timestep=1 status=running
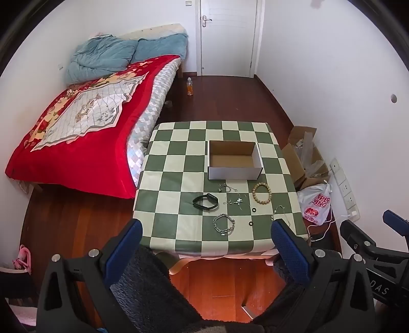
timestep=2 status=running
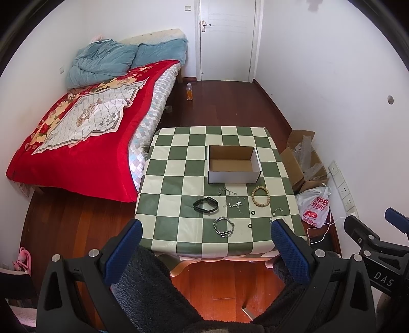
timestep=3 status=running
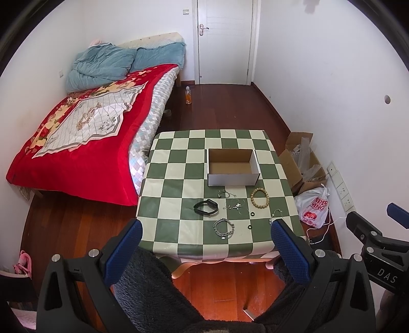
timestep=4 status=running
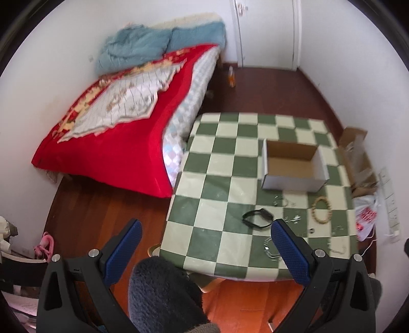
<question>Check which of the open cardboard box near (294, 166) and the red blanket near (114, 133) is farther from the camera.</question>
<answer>red blanket</answer>
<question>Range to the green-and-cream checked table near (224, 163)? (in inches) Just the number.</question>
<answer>19.1</answer>
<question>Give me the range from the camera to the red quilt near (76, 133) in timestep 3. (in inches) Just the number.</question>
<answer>30.5</answer>
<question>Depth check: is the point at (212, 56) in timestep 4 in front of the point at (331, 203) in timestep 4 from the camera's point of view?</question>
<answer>no</answer>
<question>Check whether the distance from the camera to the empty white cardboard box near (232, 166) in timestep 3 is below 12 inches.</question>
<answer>no</answer>
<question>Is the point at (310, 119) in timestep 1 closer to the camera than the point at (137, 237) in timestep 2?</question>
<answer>no</answer>
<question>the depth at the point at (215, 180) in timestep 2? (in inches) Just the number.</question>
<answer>21.7</answer>
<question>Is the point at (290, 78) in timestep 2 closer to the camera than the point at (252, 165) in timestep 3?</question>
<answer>no</answer>
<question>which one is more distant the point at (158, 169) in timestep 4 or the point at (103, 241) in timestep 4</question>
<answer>point at (103, 241) in timestep 4</answer>
